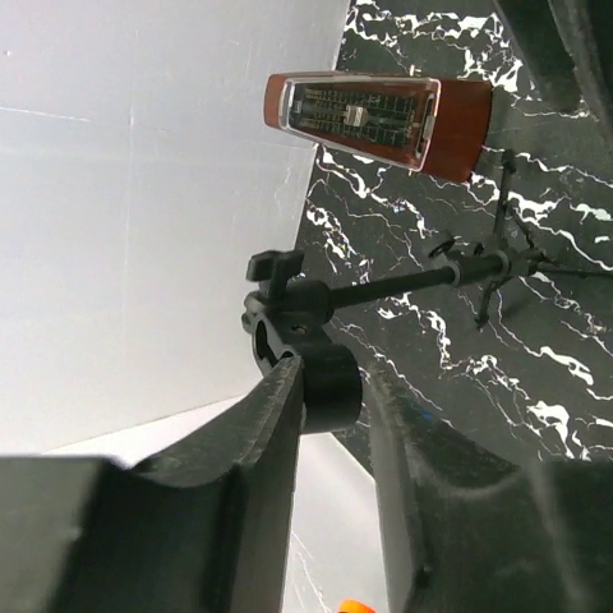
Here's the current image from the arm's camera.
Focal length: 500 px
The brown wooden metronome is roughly 6.5cm across.
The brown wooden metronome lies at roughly 44.0cm from the camera.
